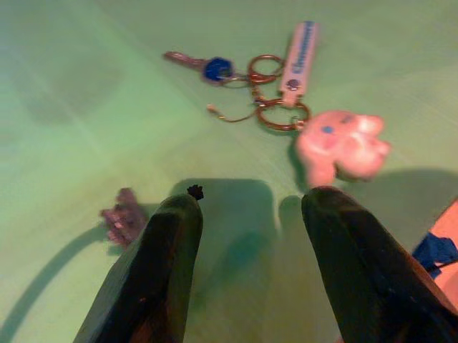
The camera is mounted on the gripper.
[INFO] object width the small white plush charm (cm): 3.6
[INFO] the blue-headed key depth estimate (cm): 17.4
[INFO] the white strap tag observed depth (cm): 17.2
